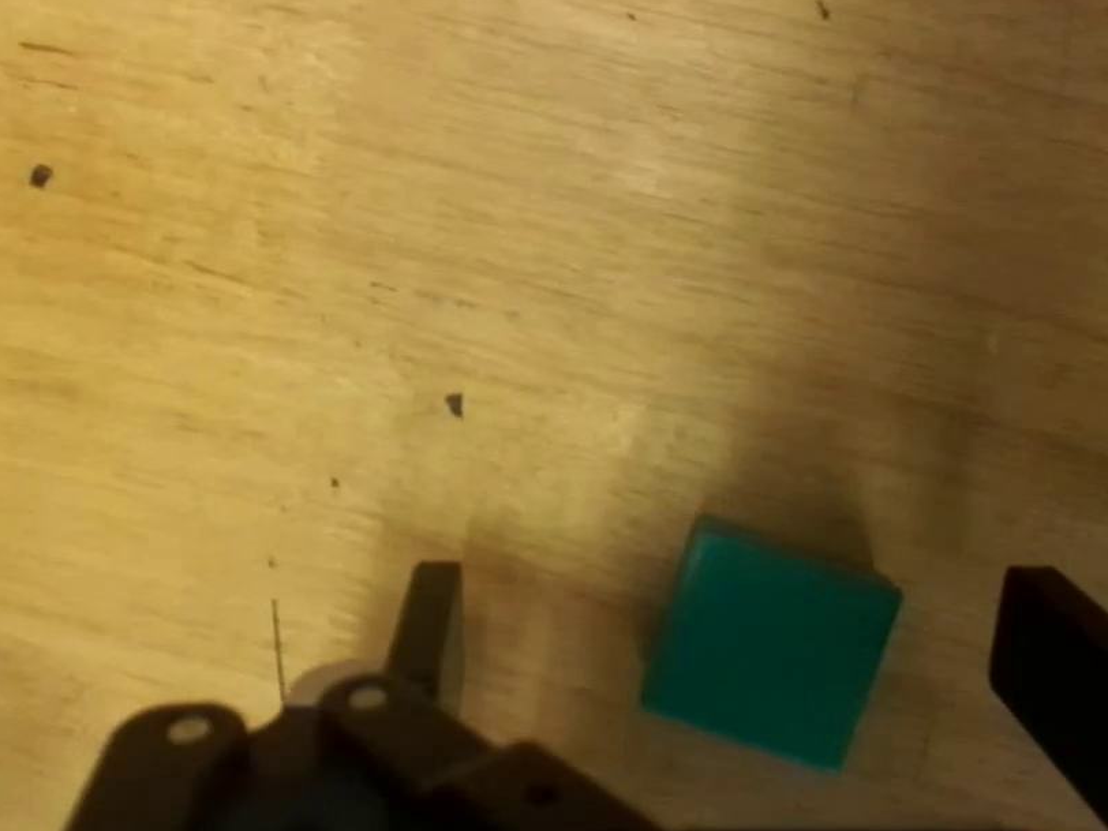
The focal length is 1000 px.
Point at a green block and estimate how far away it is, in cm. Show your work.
Position in the image: (781, 620)
Edge pixels: (668, 610), (872, 681)
Span in pixels = sqrt((872 - 668)^2 + (681 - 610)^2) = 216 px
Actual span ≈ 3.4 cm
Distance = focal length * actual span / span in pixels = 1000 * 3.4 / 216 = 15.7 cm
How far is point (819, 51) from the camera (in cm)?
17.6
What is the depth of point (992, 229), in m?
0.17
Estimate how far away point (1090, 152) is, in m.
0.17
